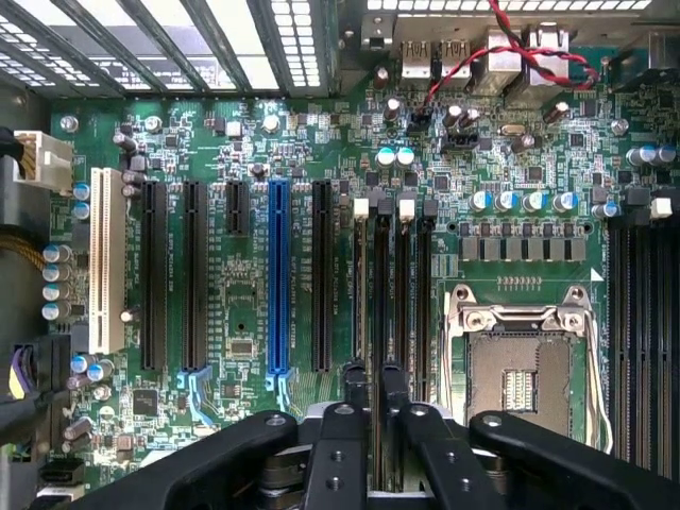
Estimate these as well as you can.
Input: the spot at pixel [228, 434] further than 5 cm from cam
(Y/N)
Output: Y
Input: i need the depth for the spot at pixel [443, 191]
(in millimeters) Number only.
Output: 203
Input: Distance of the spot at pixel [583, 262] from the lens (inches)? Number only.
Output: 7.9
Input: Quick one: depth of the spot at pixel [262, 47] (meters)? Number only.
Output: 0.158
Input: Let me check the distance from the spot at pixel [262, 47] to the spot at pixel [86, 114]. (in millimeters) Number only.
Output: 107
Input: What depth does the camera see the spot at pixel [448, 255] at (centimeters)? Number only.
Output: 20.2
